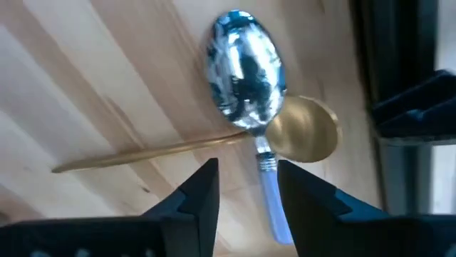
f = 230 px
Is the gold spoon located at [303, 131] sitting left or right of the fingertips?
Answer: Looks like right.
What's the camera's distance to the gold spoon located at [303, 131]? Round it.
Answer: The depth is 5 inches.
